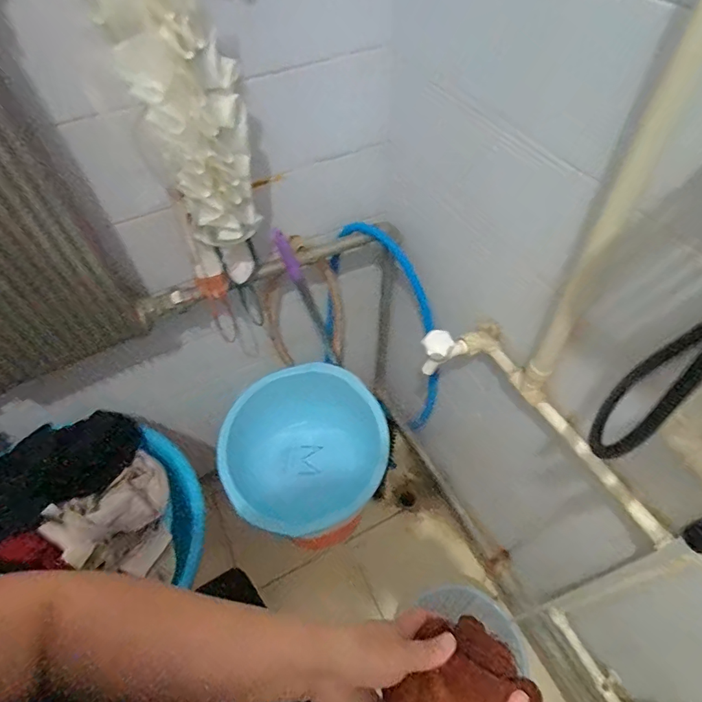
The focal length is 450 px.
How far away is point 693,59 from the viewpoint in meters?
0.318

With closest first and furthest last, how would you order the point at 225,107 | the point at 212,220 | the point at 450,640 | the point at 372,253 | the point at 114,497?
the point at 450,640, the point at 225,107, the point at 212,220, the point at 114,497, the point at 372,253

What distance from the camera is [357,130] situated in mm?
752

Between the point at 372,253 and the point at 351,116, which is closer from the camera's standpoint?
the point at 351,116

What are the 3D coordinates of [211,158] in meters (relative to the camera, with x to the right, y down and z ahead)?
(-0.184, -0.254, 0.588)

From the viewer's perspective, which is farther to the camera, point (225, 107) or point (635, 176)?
point (225, 107)

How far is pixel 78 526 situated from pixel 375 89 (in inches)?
32.38

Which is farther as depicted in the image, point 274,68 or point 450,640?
point 274,68

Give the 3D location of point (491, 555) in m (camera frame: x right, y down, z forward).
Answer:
(0.333, 0.484, 1.055)

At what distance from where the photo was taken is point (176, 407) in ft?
3.380

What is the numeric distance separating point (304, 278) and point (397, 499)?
0.732m

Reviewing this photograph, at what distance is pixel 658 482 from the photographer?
552 mm

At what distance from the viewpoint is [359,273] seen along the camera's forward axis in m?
0.975

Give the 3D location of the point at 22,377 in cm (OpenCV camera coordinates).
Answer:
(-56.1, 4.6, 76.3)

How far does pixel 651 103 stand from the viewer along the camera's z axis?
1.145 ft

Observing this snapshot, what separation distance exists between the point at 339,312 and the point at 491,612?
724 millimetres

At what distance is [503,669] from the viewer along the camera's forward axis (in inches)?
14.54

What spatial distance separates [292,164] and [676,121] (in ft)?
1.773

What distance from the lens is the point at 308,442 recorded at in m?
1.059

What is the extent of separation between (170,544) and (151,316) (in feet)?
1.255

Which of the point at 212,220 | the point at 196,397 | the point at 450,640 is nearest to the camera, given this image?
the point at 450,640

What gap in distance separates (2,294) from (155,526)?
42.4 cm

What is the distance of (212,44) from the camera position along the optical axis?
19.71 inches
